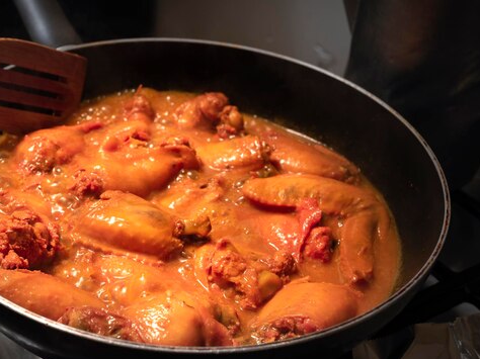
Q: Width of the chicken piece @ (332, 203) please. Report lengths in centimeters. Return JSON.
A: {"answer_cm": 4.6}
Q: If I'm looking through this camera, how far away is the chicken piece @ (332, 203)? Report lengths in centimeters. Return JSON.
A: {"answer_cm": 47.5}
